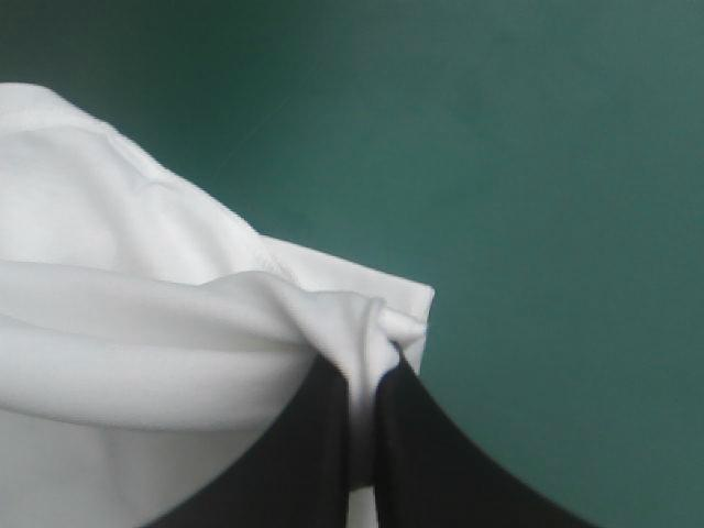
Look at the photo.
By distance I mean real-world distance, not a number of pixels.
point-to-point distance the spot at pixel [267, 120]–the spot at pixel [652, 458]:
9.3 in
the spot at pixel [525, 442] distance from lens:
9.3 in
lens-to-spot at pixel [596, 201] distance:
10.7 in
the spot at pixel [436, 293] distance from viewpoint:
10.0 in
the spot at pixel [510, 183] → the spot at pixel [596, 201] length:
1.7 in
